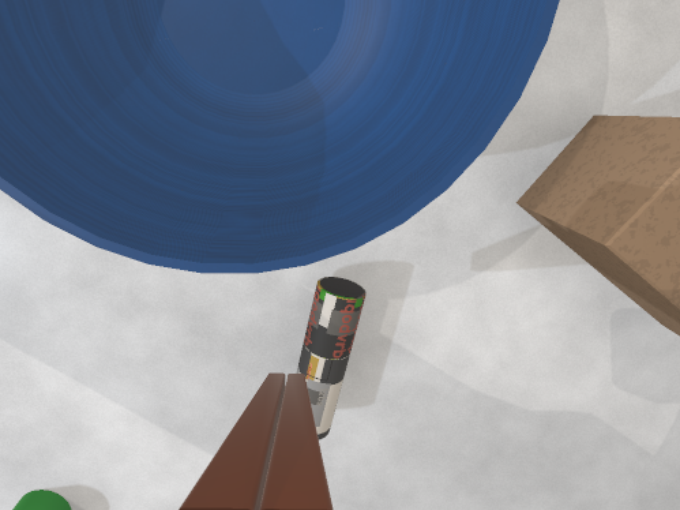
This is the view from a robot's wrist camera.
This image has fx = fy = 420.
**Question:** Identify whichever of the battery at (x=329, y=345) and the box at (x=671, y=225) lies farther from the camera. Answer in a sentence.
**Answer:** Of the battery at (x=329, y=345) and the box at (x=671, y=225), the one sitting further away is the battery.

**Question:** Identify whichever of pixel (x=514, y=176) and the bowl at (x=225, y=62) lies farther from the camera. Answer in a sentence.
**Answer:** Of pixel (x=514, y=176) and the bowl at (x=225, y=62), the one sitting further away is pixel (x=514, y=176).

**Question:** Identify whichever of pixel (x=423, y=284) and pixel (x=432, y=85) lies farther from the camera. Answer in a sentence.
**Answer:** Of pixel (x=423, y=284) and pixel (x=432, y=85), the one sitting further away is pixel (x=423, y=284).

**Question:** Identify whichever of pixel (x=609, y=383) and pixel (x=326, y=368) lies farther from the camera. Answer in a sentence.
**Answer:** Of pixel (x=609, y=383) and pixel (x=326, y=368), the one sitting further away is pixel (x=609, y=383).

**Question:** What's the spatial distance between pixel (x=409, y=310) and pixel (x=609, y=383) (cm)? Answer in a sentence.
**Answer:** The segment joining pixel (x=409, y=310) and pixel (x=609, y=383) has a length of 10.8 centimeters.

**Question:** Distance of the bowl at (x=225, y=62) relative to the battery at (x=329, y=345) (cm)? Answer in a sentence.
**Answer:** A straight line from the battery at (x=329, y=345) to the bowl at (x=225, y=62) would be 11.7 centimeters long.

**Question:** How far back from the lens is pixel (x=409, y=310) (cm)? Answer in a sentence.
**Answer:** The camera sees pixel (x=409, y=310) at a depth of 19.5 centimeters.

